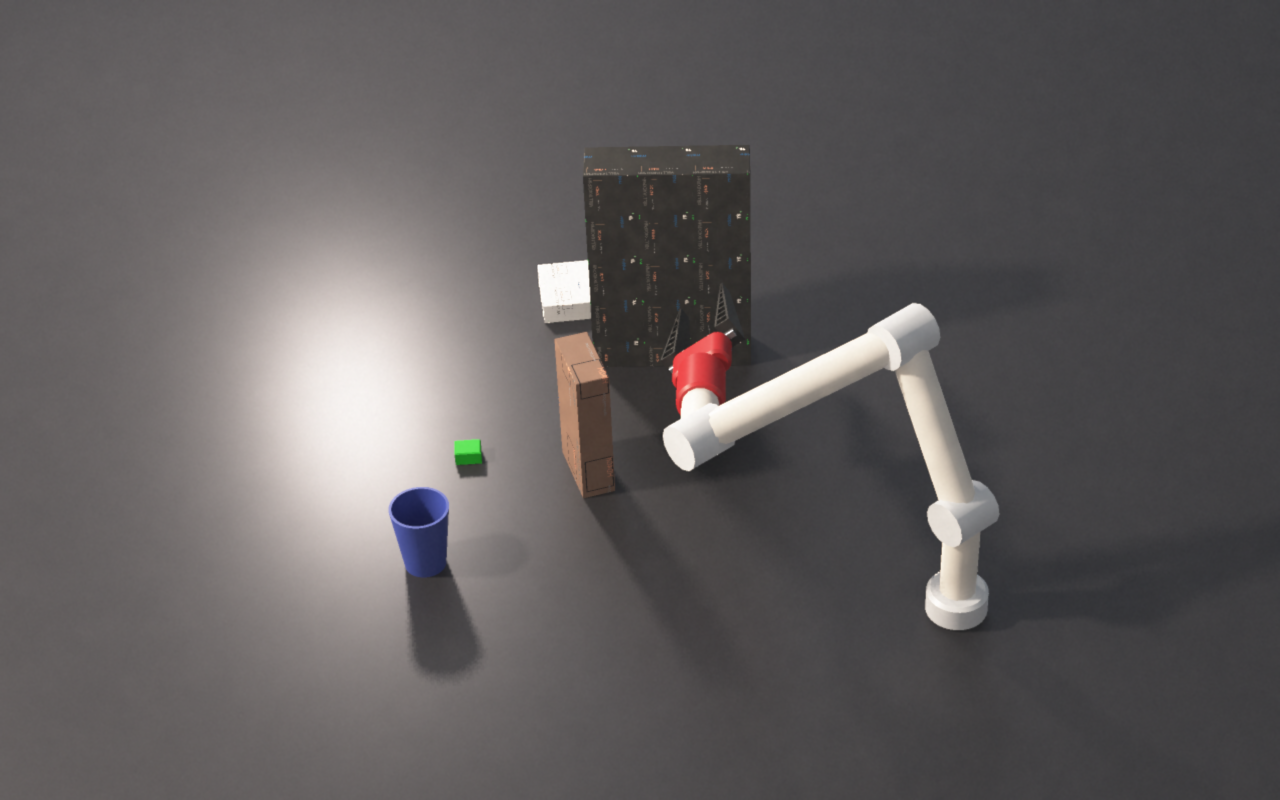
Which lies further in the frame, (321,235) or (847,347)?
(321,235)

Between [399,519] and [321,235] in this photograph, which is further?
[321,235]

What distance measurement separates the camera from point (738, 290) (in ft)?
9.640

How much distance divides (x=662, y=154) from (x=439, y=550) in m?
0.541

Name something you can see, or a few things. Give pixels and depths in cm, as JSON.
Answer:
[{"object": "block", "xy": [468, 452], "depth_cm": 288.0}]

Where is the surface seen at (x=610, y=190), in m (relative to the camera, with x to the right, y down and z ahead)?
(-0.035, -0.246, 2.845)

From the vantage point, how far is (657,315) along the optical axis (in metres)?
2.966

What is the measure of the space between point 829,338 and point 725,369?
41.4cm

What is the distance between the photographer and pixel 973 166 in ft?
10.905

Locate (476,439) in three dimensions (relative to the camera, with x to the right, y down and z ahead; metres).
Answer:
(-0.196, 0.047, 2.897)

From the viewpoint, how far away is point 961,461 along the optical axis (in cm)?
255.6

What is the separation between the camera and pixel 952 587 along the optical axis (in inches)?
103.66

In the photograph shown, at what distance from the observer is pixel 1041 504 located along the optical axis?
2806 millimetres

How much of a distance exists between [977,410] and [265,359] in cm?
89.3

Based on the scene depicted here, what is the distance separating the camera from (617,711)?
8.476ft

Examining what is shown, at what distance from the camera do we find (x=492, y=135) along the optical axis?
11.218 feet

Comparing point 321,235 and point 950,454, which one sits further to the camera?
point 321,235

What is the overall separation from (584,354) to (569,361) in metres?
0.021
